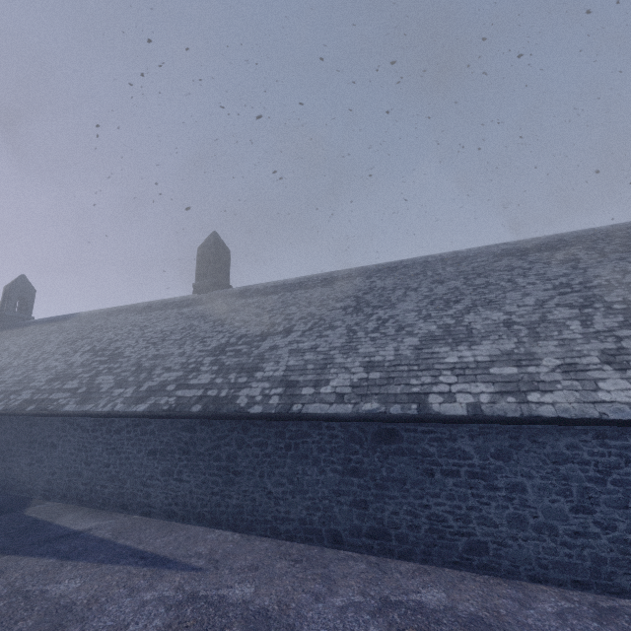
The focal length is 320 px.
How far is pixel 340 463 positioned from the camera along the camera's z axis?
7340 millimetres

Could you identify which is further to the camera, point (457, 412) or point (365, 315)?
point (365, 315)

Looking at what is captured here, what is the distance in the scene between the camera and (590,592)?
17.6 ft

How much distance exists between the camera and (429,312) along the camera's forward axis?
10.0 meters

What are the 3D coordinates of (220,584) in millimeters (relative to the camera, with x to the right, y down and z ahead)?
(-1761, 4973, 5840)

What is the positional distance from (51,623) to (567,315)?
39.6 feet

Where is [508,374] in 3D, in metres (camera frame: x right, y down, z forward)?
(4.31, 1.31, 7.05)

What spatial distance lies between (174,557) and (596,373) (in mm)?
9704

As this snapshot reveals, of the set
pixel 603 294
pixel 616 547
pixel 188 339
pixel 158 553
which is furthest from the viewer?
pixel 188 339

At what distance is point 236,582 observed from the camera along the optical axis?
232 inches

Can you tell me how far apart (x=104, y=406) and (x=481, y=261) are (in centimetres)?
1459

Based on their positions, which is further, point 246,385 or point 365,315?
point 365,315

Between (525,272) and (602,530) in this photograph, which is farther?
(525,272)

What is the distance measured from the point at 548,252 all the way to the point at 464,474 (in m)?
9.09

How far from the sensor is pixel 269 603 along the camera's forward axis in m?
5.27

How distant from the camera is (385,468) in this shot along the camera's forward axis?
22.8ft

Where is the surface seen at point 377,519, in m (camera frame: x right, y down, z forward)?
(1.33, 4.40, 6.82)

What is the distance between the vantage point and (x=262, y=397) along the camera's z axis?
8.71 meters

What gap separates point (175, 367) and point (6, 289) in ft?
79.3

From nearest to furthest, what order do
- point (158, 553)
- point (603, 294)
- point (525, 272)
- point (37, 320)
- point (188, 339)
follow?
point (158, 553)
point (603, 294)
point (525, 272)
point (188, 339)
point (37, 320)

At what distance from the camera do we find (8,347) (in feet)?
64.6

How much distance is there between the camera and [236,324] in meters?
13.7

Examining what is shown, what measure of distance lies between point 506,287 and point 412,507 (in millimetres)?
7209
